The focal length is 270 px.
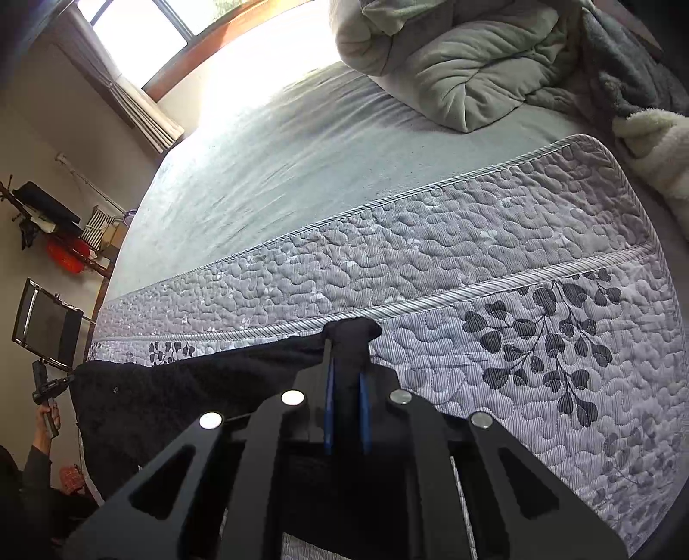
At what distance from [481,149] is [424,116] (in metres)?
0.159

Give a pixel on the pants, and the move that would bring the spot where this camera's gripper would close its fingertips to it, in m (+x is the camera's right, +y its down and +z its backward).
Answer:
[181, 401], offset (-0.201, 0.109, -0.123)

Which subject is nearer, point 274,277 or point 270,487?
point 270,487

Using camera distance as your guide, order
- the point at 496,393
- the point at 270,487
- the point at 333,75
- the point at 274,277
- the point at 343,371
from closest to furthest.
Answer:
the point at 270,487, the point at 343,371, the point at 496,393, the point at 274,277, the point at 333,75

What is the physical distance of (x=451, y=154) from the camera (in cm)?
34.0

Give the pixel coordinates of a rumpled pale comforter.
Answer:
(465,69)

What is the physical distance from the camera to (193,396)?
24.7cm

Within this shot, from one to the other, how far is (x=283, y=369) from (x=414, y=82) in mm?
481

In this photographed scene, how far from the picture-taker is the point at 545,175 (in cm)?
24.2

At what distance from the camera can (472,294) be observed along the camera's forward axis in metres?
0.244

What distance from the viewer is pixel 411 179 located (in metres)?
0.351

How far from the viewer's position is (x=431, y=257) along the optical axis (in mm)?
284

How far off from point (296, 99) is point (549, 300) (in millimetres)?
888

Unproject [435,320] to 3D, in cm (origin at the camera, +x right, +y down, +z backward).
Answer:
(9.1, 3.9, -25.1)

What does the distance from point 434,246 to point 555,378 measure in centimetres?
19.5

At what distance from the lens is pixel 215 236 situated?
0.532 metres

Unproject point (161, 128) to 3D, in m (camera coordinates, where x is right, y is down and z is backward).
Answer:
(-1.291, -1.082, -1.275)

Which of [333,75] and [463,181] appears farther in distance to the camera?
[333,75]

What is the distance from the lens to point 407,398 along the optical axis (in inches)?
3.08
